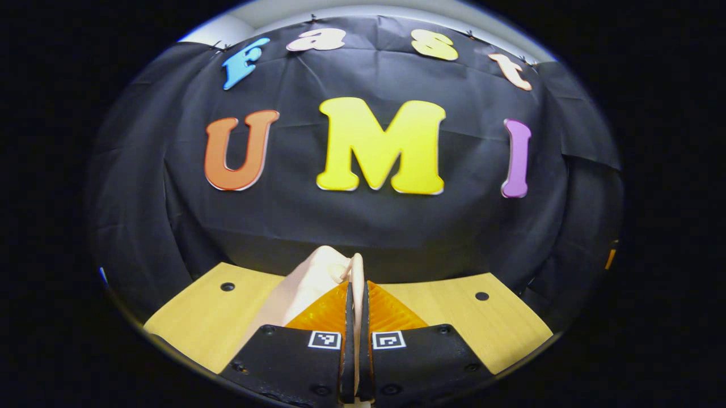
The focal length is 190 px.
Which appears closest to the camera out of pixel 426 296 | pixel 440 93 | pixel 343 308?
pixel 343 308

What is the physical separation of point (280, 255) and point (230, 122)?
525 mm

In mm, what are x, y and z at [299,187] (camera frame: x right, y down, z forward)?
(-166, -56, 451)

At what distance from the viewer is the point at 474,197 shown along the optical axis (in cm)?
44.2

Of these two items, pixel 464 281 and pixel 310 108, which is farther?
pixel 464 281

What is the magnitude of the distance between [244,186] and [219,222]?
18.2 cm

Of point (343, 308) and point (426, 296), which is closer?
point (343, 308)

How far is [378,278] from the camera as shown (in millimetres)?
513

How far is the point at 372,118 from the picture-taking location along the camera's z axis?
0.411 m

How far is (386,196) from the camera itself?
17.72 inches

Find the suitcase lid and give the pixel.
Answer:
(295, 292)

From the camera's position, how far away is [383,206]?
455mm

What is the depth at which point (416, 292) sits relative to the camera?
482 millimetres

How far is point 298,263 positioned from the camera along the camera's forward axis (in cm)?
49.6

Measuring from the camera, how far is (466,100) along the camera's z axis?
38.6cm

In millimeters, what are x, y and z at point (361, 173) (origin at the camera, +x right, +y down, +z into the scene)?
(-1, -94, 442)

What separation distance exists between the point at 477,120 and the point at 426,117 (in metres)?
0.175

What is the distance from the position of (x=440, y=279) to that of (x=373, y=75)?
2.496ft
